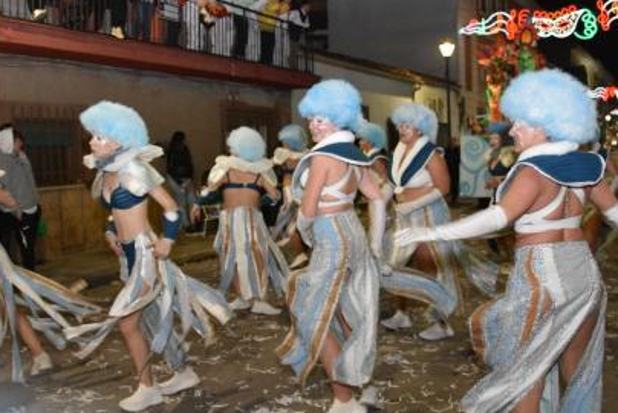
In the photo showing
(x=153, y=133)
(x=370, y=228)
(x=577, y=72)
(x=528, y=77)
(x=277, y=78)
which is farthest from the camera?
(x=577, y=72)

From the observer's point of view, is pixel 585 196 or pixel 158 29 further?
pixel 158 29

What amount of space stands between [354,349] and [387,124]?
22.6 metres

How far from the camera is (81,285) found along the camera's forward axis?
6745mm

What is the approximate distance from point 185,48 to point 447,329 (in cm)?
988

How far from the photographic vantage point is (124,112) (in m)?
5.24

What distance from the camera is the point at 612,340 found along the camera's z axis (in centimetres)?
721

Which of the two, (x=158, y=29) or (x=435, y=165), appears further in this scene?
(x=158, y=29)

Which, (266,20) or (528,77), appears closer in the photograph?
(528,77)

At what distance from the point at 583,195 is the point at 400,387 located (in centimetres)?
234

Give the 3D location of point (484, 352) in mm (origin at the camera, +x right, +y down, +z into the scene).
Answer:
(855, 713, 4005)

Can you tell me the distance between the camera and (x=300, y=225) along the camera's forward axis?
4.83 metres

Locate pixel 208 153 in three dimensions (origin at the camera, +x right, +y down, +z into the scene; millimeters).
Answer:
(-2196, -1157, 17869)

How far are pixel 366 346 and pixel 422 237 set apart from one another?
1.29 metres

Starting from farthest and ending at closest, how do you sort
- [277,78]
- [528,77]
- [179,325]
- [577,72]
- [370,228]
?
[577,72] > [277,78] > [179,325] > [370,228] > [528,77]

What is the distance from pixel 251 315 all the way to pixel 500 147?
146 inches

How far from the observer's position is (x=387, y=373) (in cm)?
605

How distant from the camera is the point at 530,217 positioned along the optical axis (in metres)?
3.78

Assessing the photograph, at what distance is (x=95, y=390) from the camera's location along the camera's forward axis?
571cm

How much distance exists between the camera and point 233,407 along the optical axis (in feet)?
17.5

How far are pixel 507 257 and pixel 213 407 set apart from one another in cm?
729

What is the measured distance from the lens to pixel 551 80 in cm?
379

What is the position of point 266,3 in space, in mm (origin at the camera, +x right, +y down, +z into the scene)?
(-974, -4695, 18895)
